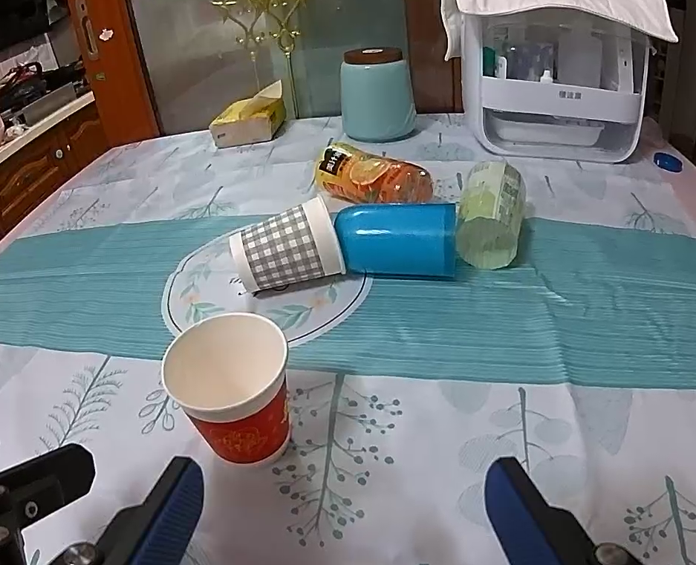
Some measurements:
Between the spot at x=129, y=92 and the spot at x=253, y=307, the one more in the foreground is the spot at x=253, y=307.
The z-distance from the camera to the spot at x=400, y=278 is 0.396 m.
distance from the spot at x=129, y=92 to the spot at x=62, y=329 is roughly 0.642 m
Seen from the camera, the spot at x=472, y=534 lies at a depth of 0.214 m.
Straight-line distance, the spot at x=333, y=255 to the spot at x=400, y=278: 0.066 m.
